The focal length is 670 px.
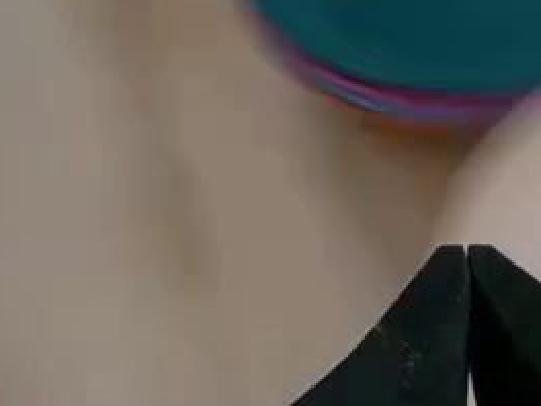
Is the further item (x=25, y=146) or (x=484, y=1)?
(x=25, y=146)

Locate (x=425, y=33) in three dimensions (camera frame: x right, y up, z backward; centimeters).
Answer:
(6.1, 6.7, -25.5)

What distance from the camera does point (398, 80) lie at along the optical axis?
9.62 inches

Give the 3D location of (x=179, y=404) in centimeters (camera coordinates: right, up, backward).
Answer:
(-3.5, -8.3, -29.4)

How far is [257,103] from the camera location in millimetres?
347

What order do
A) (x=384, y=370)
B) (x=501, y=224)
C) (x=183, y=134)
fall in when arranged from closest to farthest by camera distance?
(x=384, y=370)
(x=501, y=224)
(x=183, y=134)

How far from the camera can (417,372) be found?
0.212 ft

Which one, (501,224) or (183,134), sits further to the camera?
(183,134)

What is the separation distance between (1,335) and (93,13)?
0.579 feet

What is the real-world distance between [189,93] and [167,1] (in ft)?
0.212

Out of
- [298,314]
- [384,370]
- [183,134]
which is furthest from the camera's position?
[183,134]

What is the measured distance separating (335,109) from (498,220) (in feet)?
0.399

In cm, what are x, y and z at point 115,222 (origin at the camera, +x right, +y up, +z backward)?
(-7.0, -0.8, -33.5)

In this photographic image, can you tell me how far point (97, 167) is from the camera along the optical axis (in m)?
0.349

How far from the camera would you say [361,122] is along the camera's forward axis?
1.086 feet

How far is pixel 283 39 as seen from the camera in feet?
0.852

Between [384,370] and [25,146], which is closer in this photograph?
[384,370]

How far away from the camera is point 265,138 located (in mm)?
338

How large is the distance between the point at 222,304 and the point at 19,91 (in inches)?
6.51

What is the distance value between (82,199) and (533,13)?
22.6cm

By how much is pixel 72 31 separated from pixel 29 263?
132 mm

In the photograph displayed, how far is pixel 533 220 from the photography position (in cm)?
25.1

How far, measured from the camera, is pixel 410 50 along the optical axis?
252 millimetres
